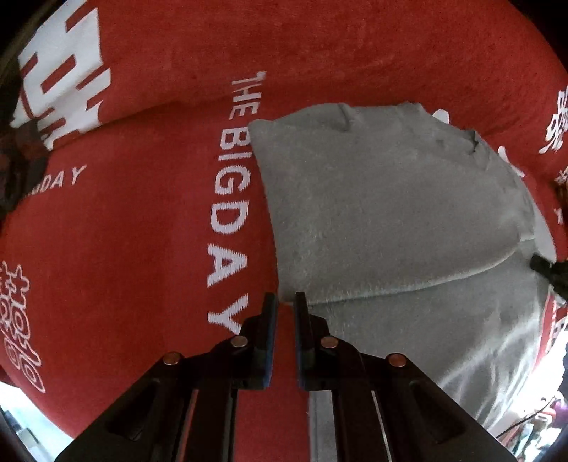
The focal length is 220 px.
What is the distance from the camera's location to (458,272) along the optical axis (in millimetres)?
152

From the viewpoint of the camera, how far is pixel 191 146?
204mm

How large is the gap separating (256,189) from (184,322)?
13.0 centimetres

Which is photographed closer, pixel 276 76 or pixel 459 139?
pixel 276 76

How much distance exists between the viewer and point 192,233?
17.9 cm

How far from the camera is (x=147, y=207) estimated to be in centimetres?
18.1

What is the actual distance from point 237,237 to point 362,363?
136mm

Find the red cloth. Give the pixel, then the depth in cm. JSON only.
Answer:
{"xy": [124, 230], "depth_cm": 16.9}

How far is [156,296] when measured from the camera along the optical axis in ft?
0.55

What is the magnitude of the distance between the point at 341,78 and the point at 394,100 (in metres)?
0.08

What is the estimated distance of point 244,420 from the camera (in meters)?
0.14

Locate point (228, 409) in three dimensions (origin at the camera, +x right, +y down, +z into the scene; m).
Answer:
(-0.016, 0.046, 0.046)

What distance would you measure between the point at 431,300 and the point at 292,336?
0.12 metres

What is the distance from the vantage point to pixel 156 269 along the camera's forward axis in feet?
0.56

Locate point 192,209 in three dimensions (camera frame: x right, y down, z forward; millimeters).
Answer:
(-84, -29, 185)

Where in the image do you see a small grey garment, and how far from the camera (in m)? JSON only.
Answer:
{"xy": [389, 220], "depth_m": 0.161}

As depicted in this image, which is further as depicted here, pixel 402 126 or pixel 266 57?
pixel 402 126

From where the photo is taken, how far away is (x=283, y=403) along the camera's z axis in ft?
0.46

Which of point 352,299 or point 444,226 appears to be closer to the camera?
point 352,299
